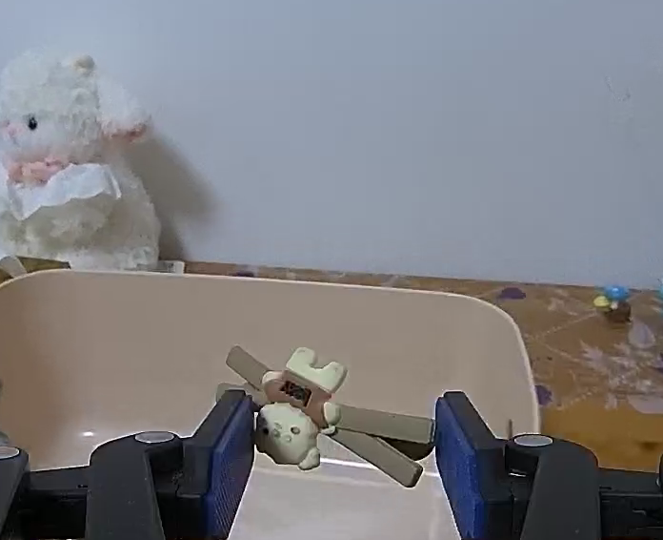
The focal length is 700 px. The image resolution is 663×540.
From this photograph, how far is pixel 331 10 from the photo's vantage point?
0.58 metres

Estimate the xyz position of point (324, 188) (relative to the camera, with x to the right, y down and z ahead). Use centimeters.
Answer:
(-0.7, -7.4, 65.1)

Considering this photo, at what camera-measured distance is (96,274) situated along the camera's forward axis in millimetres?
405

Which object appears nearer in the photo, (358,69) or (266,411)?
(266,411)

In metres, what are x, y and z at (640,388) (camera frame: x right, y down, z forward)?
(0.226, 0.088, 0.483)

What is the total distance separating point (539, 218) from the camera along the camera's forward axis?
624 millimetres

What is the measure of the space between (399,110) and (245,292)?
0.928ft

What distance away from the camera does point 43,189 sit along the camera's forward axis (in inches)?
22.26

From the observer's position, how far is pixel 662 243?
0.61 metres

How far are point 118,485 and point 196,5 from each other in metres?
0.58

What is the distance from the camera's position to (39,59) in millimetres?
558

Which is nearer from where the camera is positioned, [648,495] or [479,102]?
[648,495]

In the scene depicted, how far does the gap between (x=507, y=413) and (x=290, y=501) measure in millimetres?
140

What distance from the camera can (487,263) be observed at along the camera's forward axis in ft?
2.14

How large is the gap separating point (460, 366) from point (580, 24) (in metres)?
0.34

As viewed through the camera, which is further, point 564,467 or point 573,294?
point 573,294

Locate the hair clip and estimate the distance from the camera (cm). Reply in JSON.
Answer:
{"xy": [318, 412], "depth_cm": 13.7}

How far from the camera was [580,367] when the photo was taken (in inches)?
20.26
